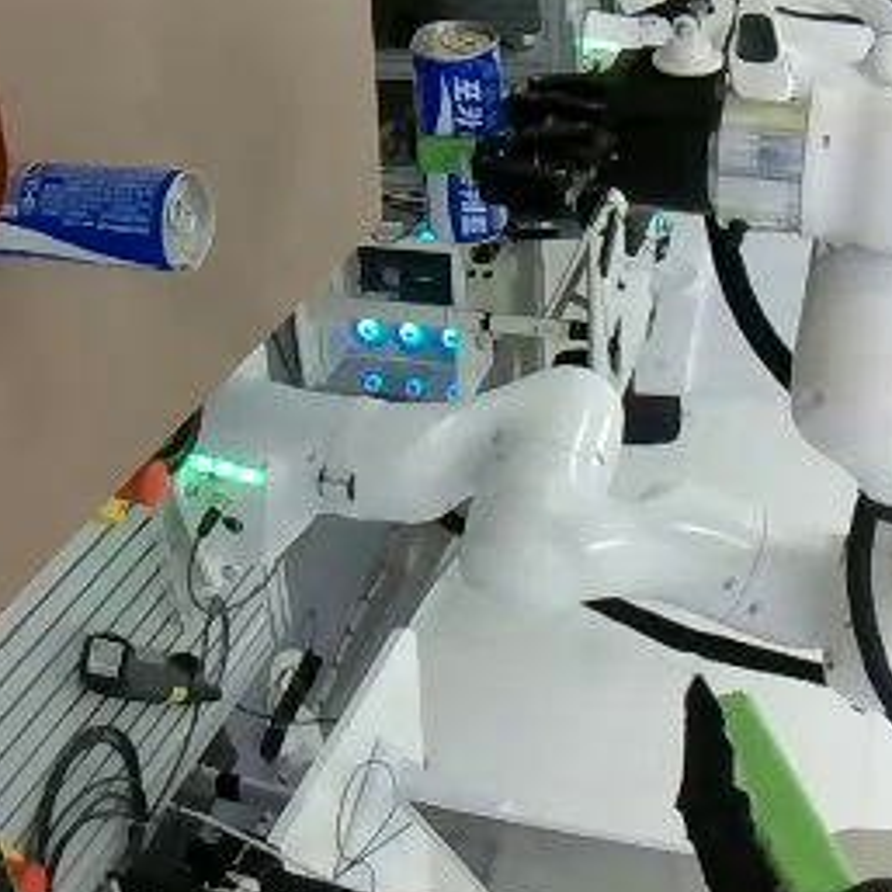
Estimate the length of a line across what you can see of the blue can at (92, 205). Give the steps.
Actual span ~ 5.0 cm
Edges: (90, 262), (95, 165)
Span in the image = sqrt((95 - 90)**2 + (262 - 165)**2) = 97 px
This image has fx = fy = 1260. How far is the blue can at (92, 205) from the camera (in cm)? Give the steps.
Depth = focal length * actual span / span in the image = 1260 * 5.0 / 97 = 64.9 cm
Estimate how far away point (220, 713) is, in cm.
135.8
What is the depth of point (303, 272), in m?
1.074
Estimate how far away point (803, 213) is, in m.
0.639
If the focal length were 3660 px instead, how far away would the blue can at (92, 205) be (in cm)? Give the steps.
Depth = focal length * actual span / span in the image = 3660 * 5.0 / 97 = 188.7 cm
